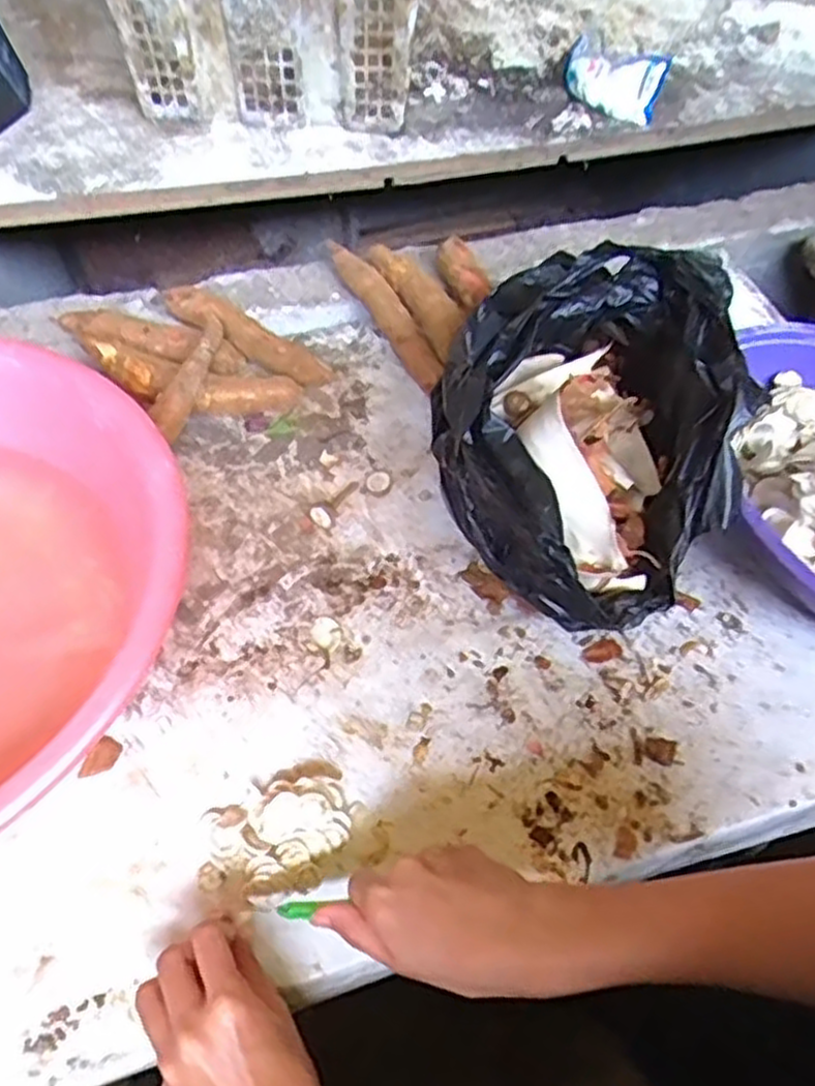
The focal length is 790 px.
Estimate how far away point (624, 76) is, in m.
0.92
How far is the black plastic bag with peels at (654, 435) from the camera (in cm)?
60.1
